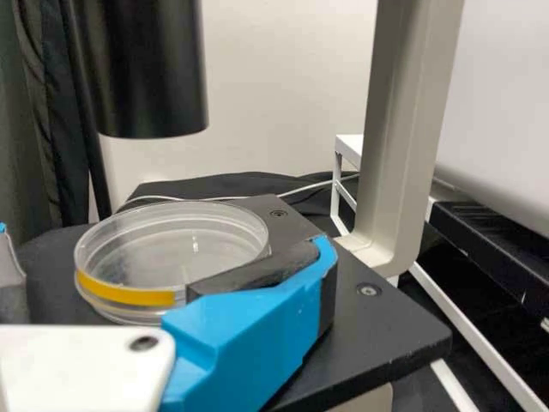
**Let me know the depth of the spot at 63,137. (in centimeters) Digits only.**
76.7

**Verify: the yellow-orange strip at pixel 121,294 has smaller depth from the camera than the spot at 521,230. Yes or no?**
Yes.

**Could you estimate how far the spot at 203,246 is from the camera? (in centimeters) Digits only.**
17.9

**quick q: the spot at 432,114 under 30 cm from the cam? Yes or no?**
Yes.

**need distance the spot at 521,230 to the yellow-orange strip at pixel 121,294
(in centimeters) Digits only.**
29.5

